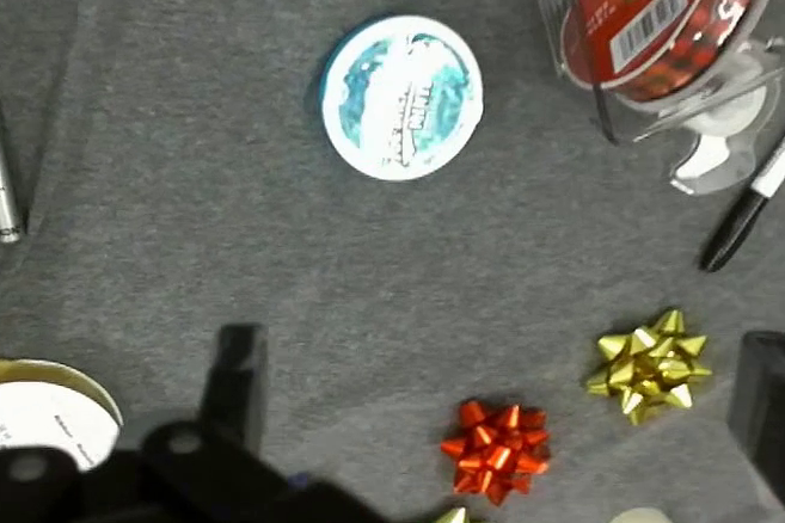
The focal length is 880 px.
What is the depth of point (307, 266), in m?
0.464
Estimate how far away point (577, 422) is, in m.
0.542
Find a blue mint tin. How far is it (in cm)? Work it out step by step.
Pixel: (400, 91)
Edges: (325, 123), (480, 71)
Apparent size = sqrt((480 - 325)^2 + (123 - 71)^2) = 163 px
True size ≈ 7.8 cm
Depth = focal length * true size / apparent size = 880 * 7.8 / 163 = 42.1 cm
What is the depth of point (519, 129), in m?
0.457
